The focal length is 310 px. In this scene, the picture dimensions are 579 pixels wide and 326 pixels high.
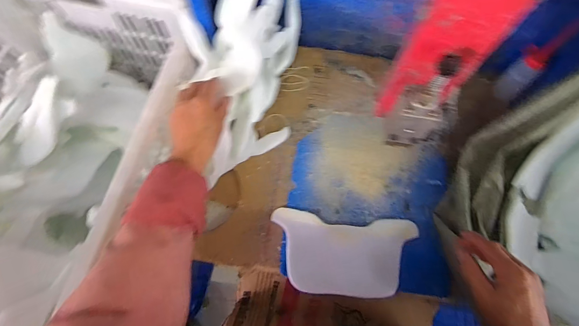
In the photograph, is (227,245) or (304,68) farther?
(304,68)

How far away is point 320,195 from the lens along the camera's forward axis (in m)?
0.584

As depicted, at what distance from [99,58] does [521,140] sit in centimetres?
94.5

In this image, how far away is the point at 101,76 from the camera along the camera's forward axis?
80.5 centimetres

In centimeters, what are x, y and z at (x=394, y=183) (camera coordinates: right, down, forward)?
(20.0, 4.0, 58.8)

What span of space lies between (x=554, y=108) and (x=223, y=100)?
51.2 centimetres

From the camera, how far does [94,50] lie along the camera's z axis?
0.785 m

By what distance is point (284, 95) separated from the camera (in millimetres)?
667

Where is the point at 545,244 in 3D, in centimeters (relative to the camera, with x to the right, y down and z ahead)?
(48.5, 15.5, 58.3)

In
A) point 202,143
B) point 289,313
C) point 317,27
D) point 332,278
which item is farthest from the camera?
point 317,27

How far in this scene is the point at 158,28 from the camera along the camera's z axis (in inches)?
26.57

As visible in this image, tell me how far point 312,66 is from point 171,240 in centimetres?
48.0

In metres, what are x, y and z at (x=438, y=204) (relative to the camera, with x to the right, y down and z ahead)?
(0.280, 0.078, 0.580)

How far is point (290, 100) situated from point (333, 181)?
0.662 feet

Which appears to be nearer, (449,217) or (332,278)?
(332,278)

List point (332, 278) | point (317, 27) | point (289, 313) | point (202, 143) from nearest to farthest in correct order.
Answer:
point (202, 143)
point (332, 278)
point (289, 313)
point (317, 27)

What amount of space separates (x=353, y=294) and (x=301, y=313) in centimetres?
11.6

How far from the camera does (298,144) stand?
2.023ft

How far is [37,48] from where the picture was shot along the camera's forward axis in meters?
0.797

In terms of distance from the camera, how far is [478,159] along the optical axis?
525 millimetres

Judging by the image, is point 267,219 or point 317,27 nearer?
point 267,219

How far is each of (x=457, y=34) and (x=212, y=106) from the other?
1.106 ft

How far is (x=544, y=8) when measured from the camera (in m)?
0.513
